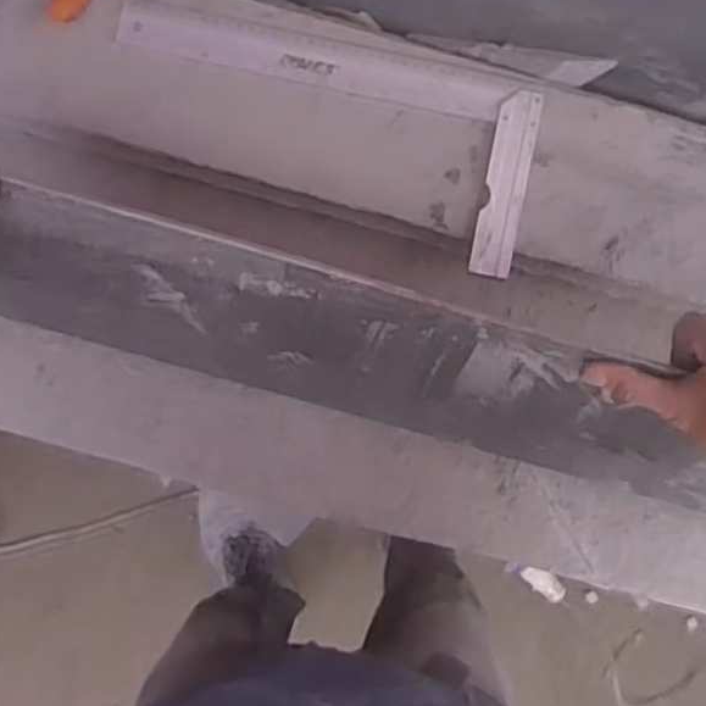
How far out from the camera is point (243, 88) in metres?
0.698

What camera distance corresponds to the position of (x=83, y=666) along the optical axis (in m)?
1.542

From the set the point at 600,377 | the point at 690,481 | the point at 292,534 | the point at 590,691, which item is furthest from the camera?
the point at 590,691

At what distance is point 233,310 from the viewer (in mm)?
607

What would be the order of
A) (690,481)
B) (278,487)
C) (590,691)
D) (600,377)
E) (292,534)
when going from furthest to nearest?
1. (590,691)
2. (292,534)
3. (278,487)
4. (690,481)
5. (600,377)

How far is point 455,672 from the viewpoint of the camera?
0.609m

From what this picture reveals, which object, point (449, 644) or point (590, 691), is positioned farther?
point (590, 691)

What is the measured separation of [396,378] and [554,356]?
5.05 inches

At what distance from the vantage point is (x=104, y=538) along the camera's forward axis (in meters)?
1.523

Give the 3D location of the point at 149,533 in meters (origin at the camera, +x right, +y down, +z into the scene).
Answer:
(-0.370, 0.329, 1.521)

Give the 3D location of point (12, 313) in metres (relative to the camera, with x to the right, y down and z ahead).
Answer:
(-0.284, -0.033, 0.701)

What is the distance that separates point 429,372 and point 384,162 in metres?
0.202

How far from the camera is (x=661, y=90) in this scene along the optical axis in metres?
0.742

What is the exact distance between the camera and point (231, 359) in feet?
2.222

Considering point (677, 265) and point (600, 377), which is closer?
point (600, 377)

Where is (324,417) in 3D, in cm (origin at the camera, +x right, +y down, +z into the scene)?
(-2.5, 5.9, 76.1)

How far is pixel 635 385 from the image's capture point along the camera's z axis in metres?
0.538

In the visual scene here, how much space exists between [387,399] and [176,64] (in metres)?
0.332

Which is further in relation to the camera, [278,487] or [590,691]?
[590,691]

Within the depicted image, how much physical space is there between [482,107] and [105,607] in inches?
47.89

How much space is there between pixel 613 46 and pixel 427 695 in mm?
545

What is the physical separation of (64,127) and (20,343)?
198mm

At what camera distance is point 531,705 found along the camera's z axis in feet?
4.902
